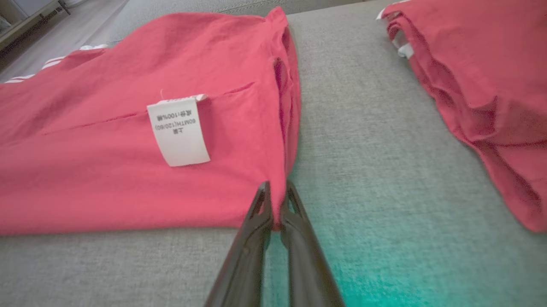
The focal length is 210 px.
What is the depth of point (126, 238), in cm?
10.4
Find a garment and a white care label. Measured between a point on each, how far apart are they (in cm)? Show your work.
Garment: at (90, 180), depth ~ 12.1 cm
White care label: at (173, 113), depth ~ 10.7 cm
Offset across the image ~ 6.7 cm
Depth offset = 12.1 - 10.7 = 1.4 cm
Total distance = sqrt(offset across the image**2 + depth offset**2) = sqrt(6.7**2 + 1.4**2) = 6.8 cm
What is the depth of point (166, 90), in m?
0.162
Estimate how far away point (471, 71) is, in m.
0.103
